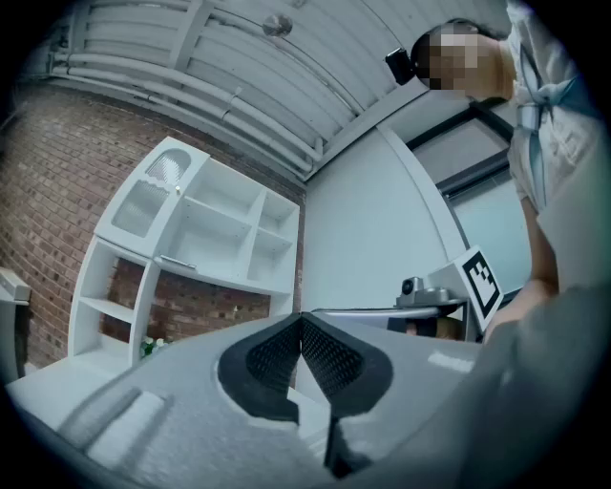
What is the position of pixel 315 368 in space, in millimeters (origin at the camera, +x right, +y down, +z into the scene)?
(9, 86, 79)

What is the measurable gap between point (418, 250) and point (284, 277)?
0.773 metres

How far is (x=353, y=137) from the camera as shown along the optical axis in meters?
1.197

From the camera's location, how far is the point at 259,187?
0.901m

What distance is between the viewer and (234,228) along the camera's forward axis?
78.8 centimetres

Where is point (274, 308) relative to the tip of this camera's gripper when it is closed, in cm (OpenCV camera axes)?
(-18.5, 37.5, 76.1)

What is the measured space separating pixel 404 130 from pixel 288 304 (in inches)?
68.97

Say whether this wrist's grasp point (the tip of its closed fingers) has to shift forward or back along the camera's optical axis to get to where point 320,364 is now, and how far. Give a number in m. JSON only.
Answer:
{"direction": "back", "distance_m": 0.035}

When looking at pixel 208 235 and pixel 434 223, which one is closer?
pixel 434 223

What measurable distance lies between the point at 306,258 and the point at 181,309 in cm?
102.2

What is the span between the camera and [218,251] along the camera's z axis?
81.2 cm

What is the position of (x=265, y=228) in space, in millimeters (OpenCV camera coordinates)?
(-276, -98, 1078)

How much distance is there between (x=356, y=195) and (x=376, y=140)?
1.928ft

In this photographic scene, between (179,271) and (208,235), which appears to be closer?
(179,271)

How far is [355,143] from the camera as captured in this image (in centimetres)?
127.5

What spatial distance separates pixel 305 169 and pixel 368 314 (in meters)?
1.526

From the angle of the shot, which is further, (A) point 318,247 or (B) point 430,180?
(A) point 318,247

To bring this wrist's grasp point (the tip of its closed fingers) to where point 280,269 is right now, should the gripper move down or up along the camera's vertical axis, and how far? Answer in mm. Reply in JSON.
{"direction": "down", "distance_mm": 133}

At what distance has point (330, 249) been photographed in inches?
44.46

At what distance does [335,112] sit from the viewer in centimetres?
117.8

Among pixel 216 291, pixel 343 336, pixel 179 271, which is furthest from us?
pixel 216 291

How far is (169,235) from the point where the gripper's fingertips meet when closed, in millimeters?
797

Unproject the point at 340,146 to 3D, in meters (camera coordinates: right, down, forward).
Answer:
(0.394, -0.978, 1.302)

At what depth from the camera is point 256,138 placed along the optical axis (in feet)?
3.599

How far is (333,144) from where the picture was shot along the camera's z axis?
4.327 feet

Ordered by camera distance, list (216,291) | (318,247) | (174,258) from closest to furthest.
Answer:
1. (174,258)
2. (216,291)
3. (318,247)

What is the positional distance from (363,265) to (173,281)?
1.138m
